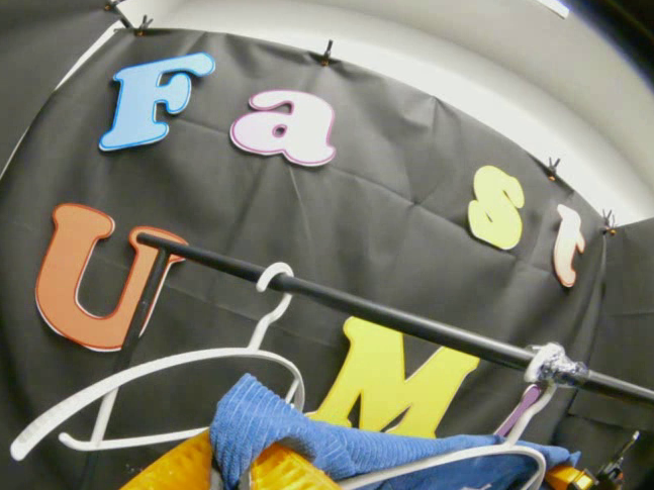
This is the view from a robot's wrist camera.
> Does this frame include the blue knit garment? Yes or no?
Yes.
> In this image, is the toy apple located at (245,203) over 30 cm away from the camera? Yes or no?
Not visible.
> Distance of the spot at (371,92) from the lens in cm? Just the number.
74.1
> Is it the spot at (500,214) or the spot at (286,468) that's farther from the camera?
spot at (500,214)
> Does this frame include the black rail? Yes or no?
Yes.
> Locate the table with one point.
No table in view.
